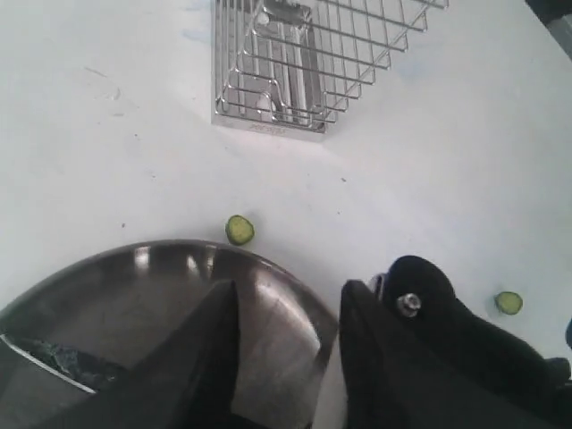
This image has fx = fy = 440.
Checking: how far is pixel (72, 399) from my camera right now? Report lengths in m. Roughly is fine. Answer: 0.07 meters
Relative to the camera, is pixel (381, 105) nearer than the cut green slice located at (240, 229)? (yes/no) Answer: no
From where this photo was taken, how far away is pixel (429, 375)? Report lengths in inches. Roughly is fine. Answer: 3 inches
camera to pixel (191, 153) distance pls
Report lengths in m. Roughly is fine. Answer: 0.34 meters
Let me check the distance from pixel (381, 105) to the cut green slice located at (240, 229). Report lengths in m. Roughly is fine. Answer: 0.21 meters
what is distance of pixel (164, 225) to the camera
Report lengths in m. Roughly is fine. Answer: 0.31 meters
